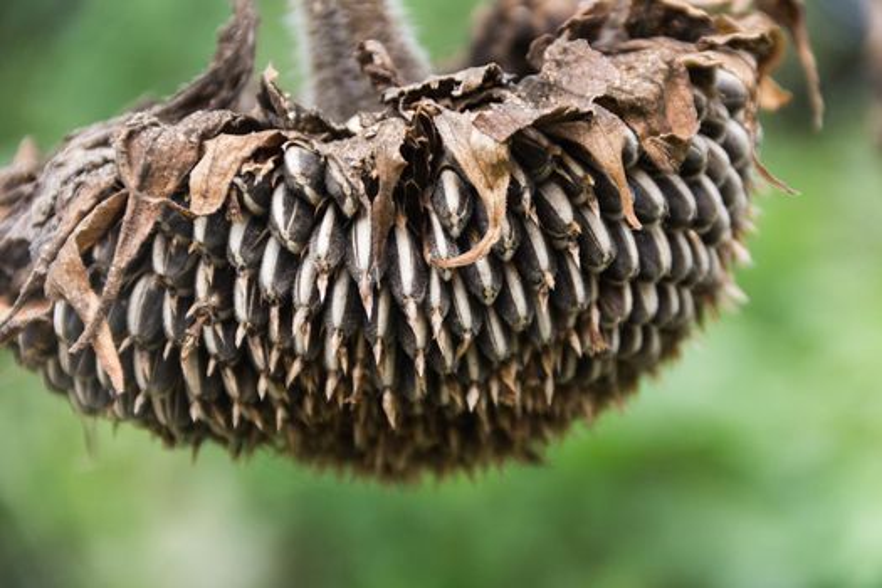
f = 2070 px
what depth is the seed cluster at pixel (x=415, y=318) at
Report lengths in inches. Roughly 11.3 inches.
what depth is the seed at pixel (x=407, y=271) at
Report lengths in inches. Roughly 11.2 inches.
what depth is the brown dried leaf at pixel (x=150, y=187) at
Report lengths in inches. Roughly 11.3 inches.
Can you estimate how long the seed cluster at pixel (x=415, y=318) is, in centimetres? About 10.5 centimetres.
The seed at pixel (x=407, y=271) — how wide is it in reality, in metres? About 0.005 metres.
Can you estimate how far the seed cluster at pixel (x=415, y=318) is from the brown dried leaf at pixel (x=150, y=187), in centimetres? Approximately 4.1 centimetres.
